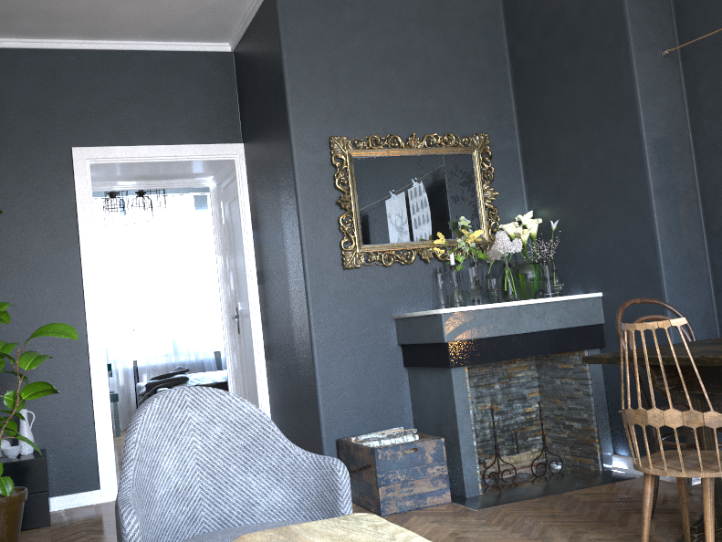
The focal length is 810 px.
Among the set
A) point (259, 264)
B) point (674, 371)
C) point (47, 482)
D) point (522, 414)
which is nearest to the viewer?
point (674, 371)

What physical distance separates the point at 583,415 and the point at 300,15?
2793mm

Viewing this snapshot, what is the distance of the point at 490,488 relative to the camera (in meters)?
4.29

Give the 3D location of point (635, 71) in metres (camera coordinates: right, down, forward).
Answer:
(1.39, -1.01, 4.11)

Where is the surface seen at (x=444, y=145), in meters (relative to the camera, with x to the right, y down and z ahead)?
(0.51, -0.76, 4.89)

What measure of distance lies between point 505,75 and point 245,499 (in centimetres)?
362

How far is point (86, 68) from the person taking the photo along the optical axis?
17.5 ft

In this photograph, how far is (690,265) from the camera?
4108 mm

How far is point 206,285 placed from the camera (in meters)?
10.5

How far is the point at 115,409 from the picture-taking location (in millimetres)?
8915

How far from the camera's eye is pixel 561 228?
478cm

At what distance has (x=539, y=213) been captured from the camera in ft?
16.3

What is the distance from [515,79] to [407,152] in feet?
3.00

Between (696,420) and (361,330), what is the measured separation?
2.35 meters

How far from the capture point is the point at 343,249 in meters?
4.59

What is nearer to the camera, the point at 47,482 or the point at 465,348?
the point at 465,348

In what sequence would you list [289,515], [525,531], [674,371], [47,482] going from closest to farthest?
[289,515], [674,371], [525,531], [47,482]

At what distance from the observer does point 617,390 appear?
4.43m

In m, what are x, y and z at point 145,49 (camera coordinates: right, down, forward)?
(-1.47, -1.51, 5.47)

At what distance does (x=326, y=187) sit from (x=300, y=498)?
2.58 m

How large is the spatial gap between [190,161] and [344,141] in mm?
1601

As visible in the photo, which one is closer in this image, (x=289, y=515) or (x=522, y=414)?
(x=289, y=515)

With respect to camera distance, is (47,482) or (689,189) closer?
(689,189)
